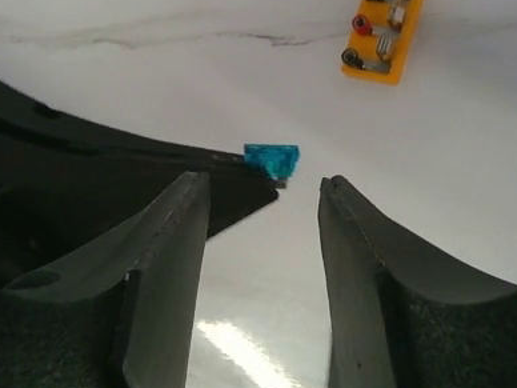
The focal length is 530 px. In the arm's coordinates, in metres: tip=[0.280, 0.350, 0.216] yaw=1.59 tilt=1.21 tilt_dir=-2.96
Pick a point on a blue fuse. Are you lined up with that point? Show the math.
Blue fuse: pixel (276, 159)
Spot straight below the gripper: (392, 238)
Gap right in the picture ≈ -0.005 m
Gap up in the picture ≈ 0.014 m
Picture right, in the arm's axes = (cos(yaw), sin(yaw)) = (cos(1.59), sin(1.59)) = (-0.019, 1.000)
Picture up, in the arm's axes = (-sin(yaw), cos(yaw)) = (-1.000, -0.019)
Move = gap right * picture right + gap up * picture up = -0.005 * (-0.019, 1.000) + 0.014 * (-1.000, -0.019) = (-0.014, -0.005) m
Target = tip + move = (0.280, 0.350) + (-0.014, -0.005) = (0.266, 0.345) m
Distance to move = sqrt((-0.014)^2 + (-0.005)^2) = 0.015 m
Lined up (within 0.02 m)? 0.015 < 0.02, so yes
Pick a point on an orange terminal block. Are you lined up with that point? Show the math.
Orange terminal block: pixel (385, 19)
Spot straight below the gripper: (392, 238)
Gap right in the picture ≈ 0.008 m
Gap up in the picture ≈ 0.141 m
Picture right, in the arm's axes = (cos(yaw), sin(yaw)) = (cos(1.59), sin(1.59)) = (-0.019, 1.000)
Picture up, in the arm's axes = (-sin(yaw), cos(yaw)) = (-1.000, -0.019)
Move = gap right * picture right + gap up * picture up = 0.008 * (-0.019, 1.000) + 0.141 * (-1.000, -0.019) = (-0.141, 0.005) m
Target = tip + move = (0.280, 0.350) + (-0.141, 0.005) = (0.139, 0.355) m
Distance to move = sqrt((-0.141)^2 + 0.005^2) = 0.141 m
Lined up (within 0.02 m)? 0.141 >= 0.02, so no
